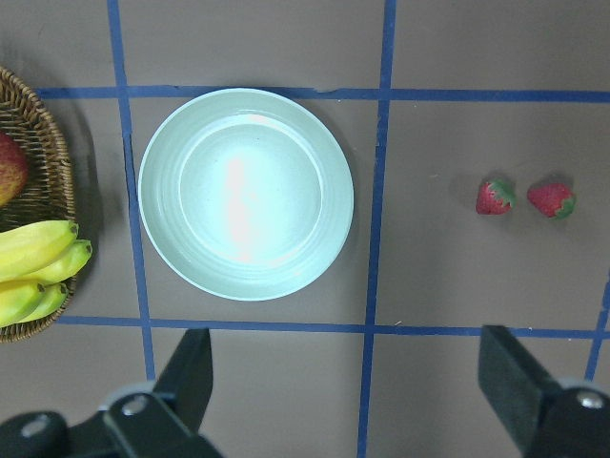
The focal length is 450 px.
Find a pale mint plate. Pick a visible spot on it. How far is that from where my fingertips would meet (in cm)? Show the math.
Where the fingertips would meet: at (344, 335), depth ≈ 15.9 cm
Pale mint plate: at (246, 188), depth ≈ 42.2 cm
Forward = object depth - fingertip depth = 42.2 - 15.9 = 26.3 cm
Right of the fingertips ≈ -7.4 cm
Down from the fingertips ≈ -7.6 cm
Total distance = √(forward² + right² + down²) = √(26.3² + (-7.4)² + (-7.6)²) = 28.4 cm
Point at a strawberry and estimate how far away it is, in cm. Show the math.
Position in the image: (554, 199)
Opposite edges: (551, 183), (551, 218)
Size in the image = 218 - 183 = 35 px
Actual size ≈ 3.1 cm
Depth = focal length × actual size / size in the image = 450 × 3.1 / 35 = 39.9 cm
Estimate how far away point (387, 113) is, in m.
0.403
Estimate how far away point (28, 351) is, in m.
0.491
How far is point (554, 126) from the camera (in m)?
0.402
